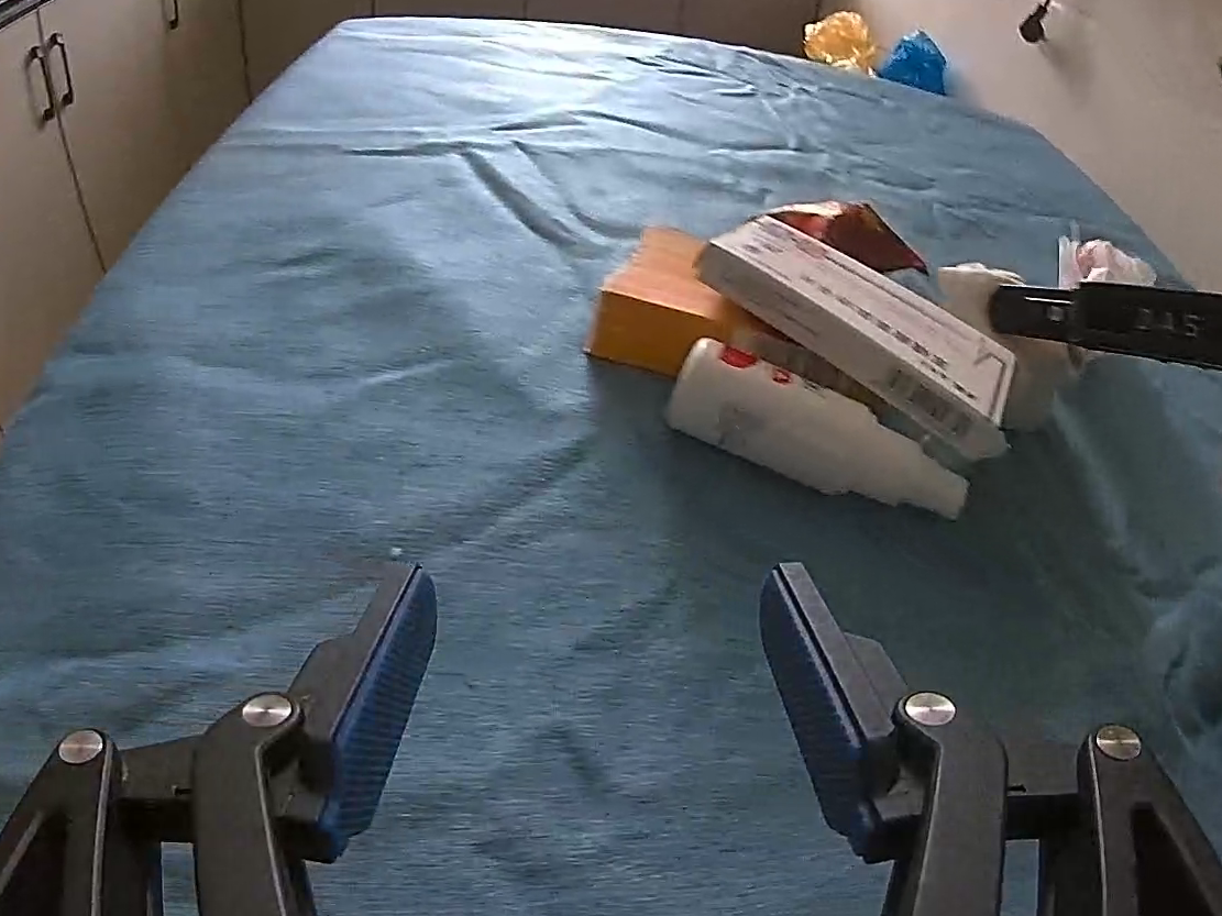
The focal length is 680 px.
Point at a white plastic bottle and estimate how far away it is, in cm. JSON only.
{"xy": [735, 400], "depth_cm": 19.4}
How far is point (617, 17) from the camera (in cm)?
140.8
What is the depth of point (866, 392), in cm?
20.3
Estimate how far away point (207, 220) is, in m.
0.265
